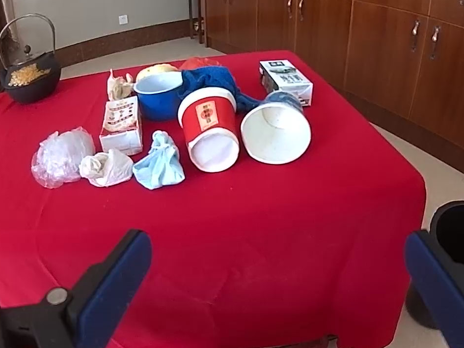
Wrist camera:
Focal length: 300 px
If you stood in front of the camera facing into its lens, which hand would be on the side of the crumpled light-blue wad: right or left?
Right.
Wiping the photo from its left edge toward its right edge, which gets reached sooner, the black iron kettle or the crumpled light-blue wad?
The black iron kettle.
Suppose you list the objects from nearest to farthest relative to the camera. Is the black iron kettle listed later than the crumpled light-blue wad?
Yes.
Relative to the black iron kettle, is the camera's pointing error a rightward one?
Yes.
